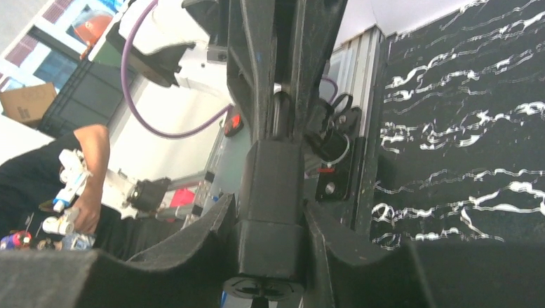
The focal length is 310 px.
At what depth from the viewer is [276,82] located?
149mm

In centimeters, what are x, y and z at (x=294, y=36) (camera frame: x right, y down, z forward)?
(1.0, -5.4, 14.1)

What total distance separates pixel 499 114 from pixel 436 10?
29.3cm

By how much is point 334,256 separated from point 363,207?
1.433ft

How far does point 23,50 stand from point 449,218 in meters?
2.936

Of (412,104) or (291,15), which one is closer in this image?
(291,15)

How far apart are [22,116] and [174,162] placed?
1.005m

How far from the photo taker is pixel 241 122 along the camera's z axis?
0.923 metres

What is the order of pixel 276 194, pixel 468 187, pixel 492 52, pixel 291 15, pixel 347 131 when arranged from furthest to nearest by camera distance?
1. pixel 347 131
2. pixel 492 52
3. pixel 468 187
4. pixel 291 15
5. pixel 276 194

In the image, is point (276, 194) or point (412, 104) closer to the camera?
point (276, 194)

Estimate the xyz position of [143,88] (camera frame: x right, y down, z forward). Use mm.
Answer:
(-987, -501, 2317)

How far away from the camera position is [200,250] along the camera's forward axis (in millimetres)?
78

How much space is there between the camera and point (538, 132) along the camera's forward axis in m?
0.355

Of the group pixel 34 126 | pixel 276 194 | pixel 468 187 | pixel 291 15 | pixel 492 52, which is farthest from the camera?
pixel 34 126

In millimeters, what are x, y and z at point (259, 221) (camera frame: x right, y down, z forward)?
(-4, 21, 93)

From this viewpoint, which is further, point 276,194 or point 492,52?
point 492,52

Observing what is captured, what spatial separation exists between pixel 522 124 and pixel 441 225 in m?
0.157

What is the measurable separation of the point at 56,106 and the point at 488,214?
2307mm

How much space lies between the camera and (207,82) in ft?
1.565

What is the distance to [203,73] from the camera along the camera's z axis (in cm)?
47.9

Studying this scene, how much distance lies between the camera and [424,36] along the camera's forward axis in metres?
0.570

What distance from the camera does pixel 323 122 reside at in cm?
49.7

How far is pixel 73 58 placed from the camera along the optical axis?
2431 mm
